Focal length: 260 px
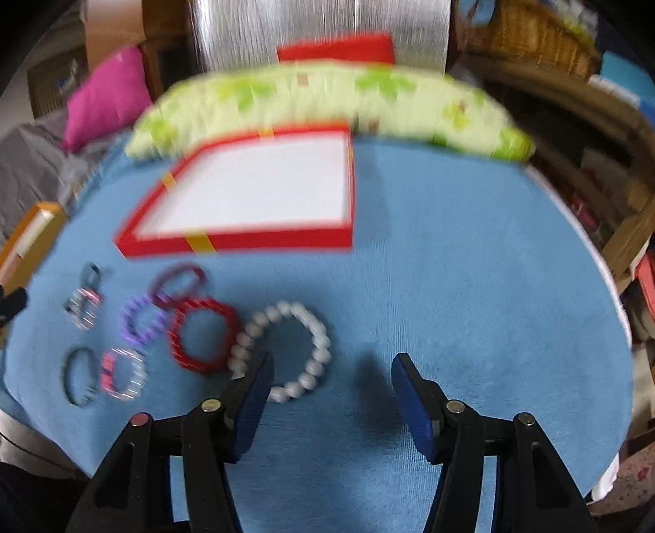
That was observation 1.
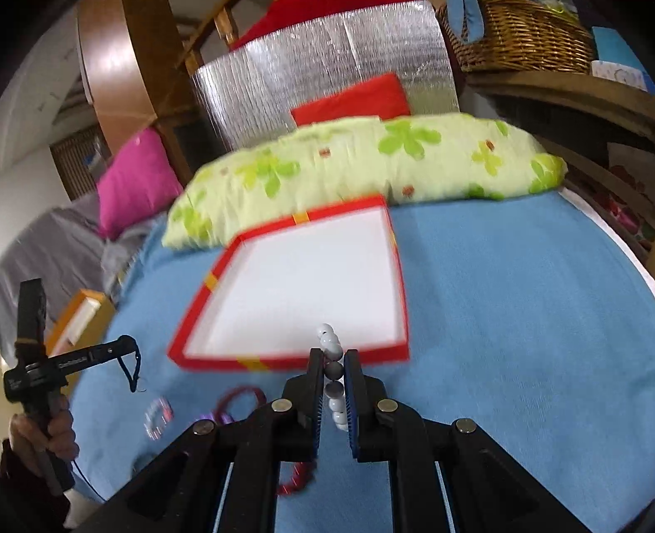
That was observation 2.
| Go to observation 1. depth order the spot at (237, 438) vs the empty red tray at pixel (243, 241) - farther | the empty red tray at pixel (243, 241) |
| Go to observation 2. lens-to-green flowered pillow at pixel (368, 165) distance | 36.5 centimeters |
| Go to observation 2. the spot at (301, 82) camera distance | 79.4 centimeters |
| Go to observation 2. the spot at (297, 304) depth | 28.4 centimeters |
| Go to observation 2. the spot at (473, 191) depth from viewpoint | 34.3 centimeters |
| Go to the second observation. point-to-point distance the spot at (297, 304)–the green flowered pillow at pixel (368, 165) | 23.2 centimeters |
